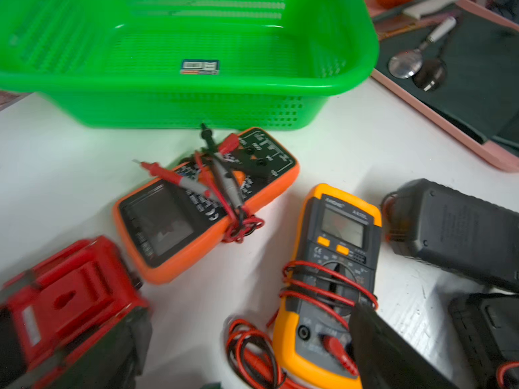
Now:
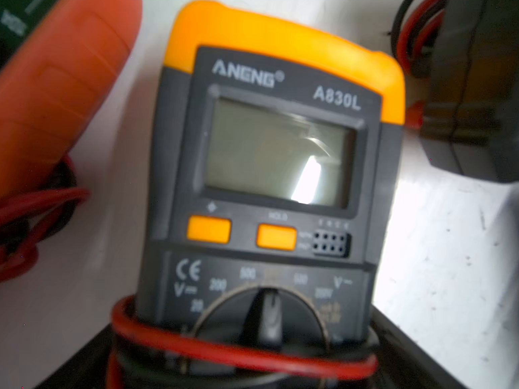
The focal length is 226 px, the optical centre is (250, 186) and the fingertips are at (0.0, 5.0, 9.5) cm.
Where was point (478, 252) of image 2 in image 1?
[422, 309]
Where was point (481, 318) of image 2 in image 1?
[427, 346]
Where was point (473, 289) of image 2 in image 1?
[422, 328]
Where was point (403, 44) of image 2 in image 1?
[385, 210]
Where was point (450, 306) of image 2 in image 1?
[411, 333]
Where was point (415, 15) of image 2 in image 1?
[388, 202]
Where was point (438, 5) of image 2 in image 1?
[395, 202]
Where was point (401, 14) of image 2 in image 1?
[384, 200]
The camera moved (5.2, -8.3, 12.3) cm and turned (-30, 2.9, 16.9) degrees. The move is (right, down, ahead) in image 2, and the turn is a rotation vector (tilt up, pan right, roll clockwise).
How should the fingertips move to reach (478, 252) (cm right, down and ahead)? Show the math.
Same point in image 1: (422, 309)
Lens distortion: small, but non-square pixels can throw off triangulation
Depth by eye ≈ 9.5 cm
Right of the camera ≈ 9.6 cm
Down from the camera ≈ 2.6 cm
Offset = (right, down, depth) − fingertips = (9.6, 2.6, 9.5) − (0.0, 5.0, 9.5) = (9.6, -2.4, 0.0) cm
Would closing now pinch that exact spot? no
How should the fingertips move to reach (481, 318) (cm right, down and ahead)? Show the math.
Same point in image 1: (427, 346)
Lens distortion: small
With the camera's turn undone = (427, 346) rotated by (30, -2.9, -16.9) degrees = (404, 162)
Disparity in y = 162 − 318 = -156 px
Pixels from centre = 162 − 186 = -24 px
Depth = (focal length × move down − pixels from centre × move ahead) ÷ disparity = (226 × (-8.3) − (-24) × 12.3) ÷ (-156) = (-1875.8 − (-295.2)) ÷ (-156) = -1580.6 ÷ (-156) = 10.1 cm
Right of the camera ≈ 10.4 cm
Down from the camera ≈ 5.6 cm
Offset = (right, down, depth) − fingertips = (10.4, 5.6, 10.1) − (0.0, 5.0, 9.5) = (10.4, 0.6, 0.6) cm
Would closing now pinch that exact spot? no
